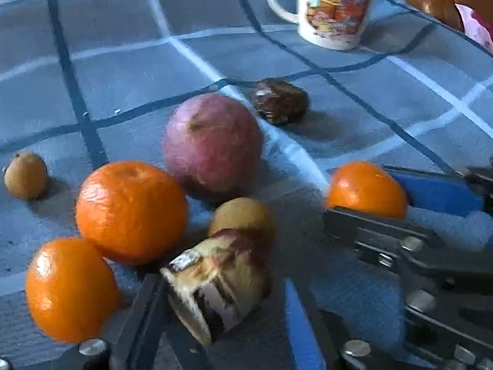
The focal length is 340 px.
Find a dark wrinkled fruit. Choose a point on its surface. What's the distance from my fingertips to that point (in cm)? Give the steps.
Where the fingertips would meet: pixel (220, 283), depth ≈ 13.1 cm
Dark wrinkled fruit: pixel (280, 101), depth ≈ 20.8 cm
Ahead = object depth - fingertip depth = 20.8 - 13.1 = 7.7 cm
Right of the fingertips ≈ 3.8 cm
Down from the fingertips ≈ -9.5 cm
Straight-line distance = √(ahead² + right² + down²) = √(7.7² + 3.8² + (-9.5)²) = 12.8 cm
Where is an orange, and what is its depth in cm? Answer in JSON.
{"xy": [131, 210], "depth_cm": 12.2}
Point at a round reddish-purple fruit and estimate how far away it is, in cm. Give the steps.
Pixel: (213, 141)
Edge pixels: (193, 194), (230, 98)
Size in the image = √((230 - 193)² + (194 - 98)²) = 103 px
True size ≈ 4.6 cm
Depth = focal length × true size / size in the image = 340 × 4.6 / 103 = 15.2 cm
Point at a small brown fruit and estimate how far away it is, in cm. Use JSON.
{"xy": [27, 172], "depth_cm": 15.3}
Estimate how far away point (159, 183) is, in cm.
13.1
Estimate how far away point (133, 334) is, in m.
0.08
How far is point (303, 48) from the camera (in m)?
0.32
